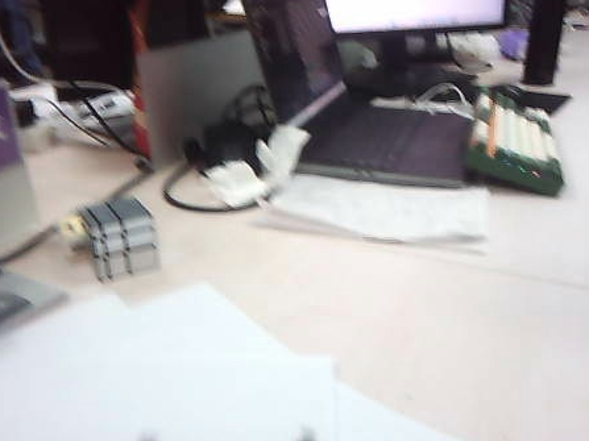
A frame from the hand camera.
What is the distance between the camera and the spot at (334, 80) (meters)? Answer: I'd say 1.06 m.
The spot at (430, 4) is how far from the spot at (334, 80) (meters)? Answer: ~0.39 m
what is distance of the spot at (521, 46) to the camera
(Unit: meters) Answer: Looks like 1.63 m.
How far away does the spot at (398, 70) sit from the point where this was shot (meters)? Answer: 1.40 m, roughly.
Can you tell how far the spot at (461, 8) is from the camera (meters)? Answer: Depth: 1.35 m.
